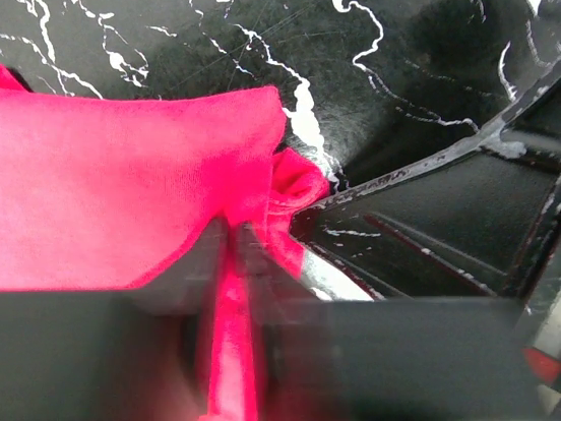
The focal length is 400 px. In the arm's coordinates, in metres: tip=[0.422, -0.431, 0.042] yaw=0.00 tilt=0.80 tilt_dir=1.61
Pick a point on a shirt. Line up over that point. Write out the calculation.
Shirt: pixel (63, 188)
Going straight down, the gripper lands at: (232, 233)
Error right in the image ≈ -0.060 m
Error up in the image ≈ 0.017 m
Image right, in the arm's axes = (cos(yaw), sin(yaw)) = (cos(0.00), sin(0.00)) = (1.000, 0.000)
Image up, in the arm's axes = (-sin(yaw), cos(yaw)) = (0.000, 1.000)
Move = error right * image right + error up * image up = -0.060 * (1.000, 0.000) + 0.017 * (0.000, 1.000) = (-0.060, 0.017) m
Goal = tip + move = (0.422, -0.431) + (-0.060, 0.017) = (0.362, -0.414) m
Distance to move = sqrt((-0.060)^2 + 0.017^2) = 0.062 m
Already lined up (within 0.02 m)? 0.062 >= 0.02, so no
